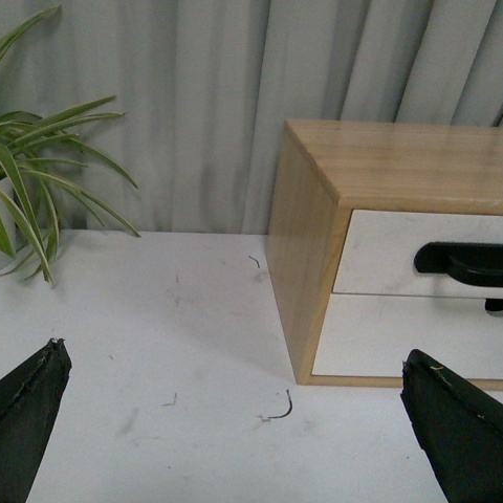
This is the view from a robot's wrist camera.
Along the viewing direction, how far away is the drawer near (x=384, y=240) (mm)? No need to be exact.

around 336 mm

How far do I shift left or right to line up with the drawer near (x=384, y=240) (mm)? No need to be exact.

147 mm to the right

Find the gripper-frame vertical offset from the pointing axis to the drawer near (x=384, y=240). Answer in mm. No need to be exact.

87 mm down

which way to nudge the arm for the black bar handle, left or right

right

